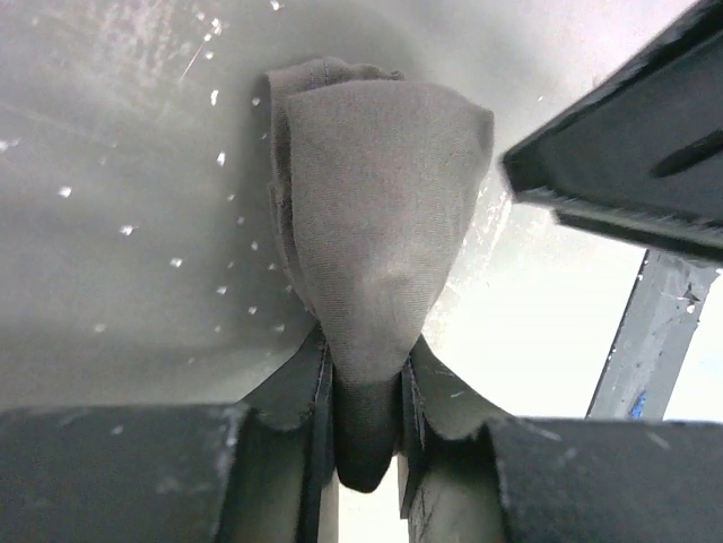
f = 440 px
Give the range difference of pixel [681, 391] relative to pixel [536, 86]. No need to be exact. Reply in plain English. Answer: The depth of pixel [681, 391] minus the depth of pixel [536, 86] comes out to 7in.
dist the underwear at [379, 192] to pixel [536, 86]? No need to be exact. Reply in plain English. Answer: The segment joining the underwear at [379, 192] and pixel [536, 86] has a length of 5in.
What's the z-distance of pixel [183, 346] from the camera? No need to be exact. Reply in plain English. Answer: Pixel [183, 346] appears at a camera distance of 5in.
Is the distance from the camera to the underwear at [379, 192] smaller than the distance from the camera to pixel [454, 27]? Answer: Yes
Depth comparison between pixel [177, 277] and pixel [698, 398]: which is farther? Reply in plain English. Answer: As for pixel [177, 277] and pixel [698, 398], the farther away is pixel [698, 398].
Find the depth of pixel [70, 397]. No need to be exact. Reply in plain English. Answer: The depth of pixel [70, 397] is 4in.
